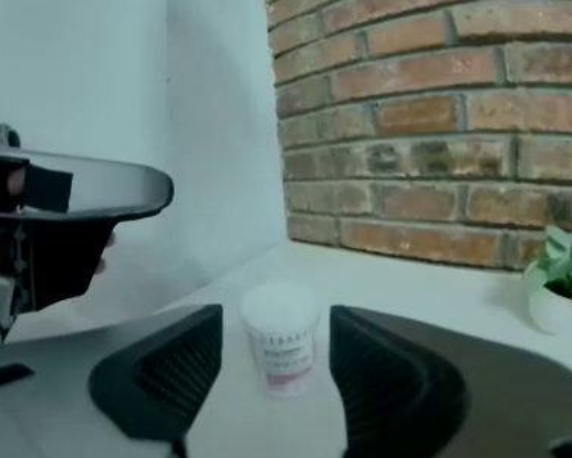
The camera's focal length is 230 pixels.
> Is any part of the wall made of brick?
Yes, part of the wall is made of brick.
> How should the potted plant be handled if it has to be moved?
Hold the pot, keep it upright
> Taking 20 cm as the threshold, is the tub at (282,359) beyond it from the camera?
No.
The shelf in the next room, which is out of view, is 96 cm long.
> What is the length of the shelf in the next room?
96 cm
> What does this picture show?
A gripper's two dark ridged fingers are on either side of a white bottle on a pale surface, with a brick wall and a potted plant behind.
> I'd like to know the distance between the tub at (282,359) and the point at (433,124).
31 cm.
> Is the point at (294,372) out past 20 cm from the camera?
No.
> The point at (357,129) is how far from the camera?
31 cm.
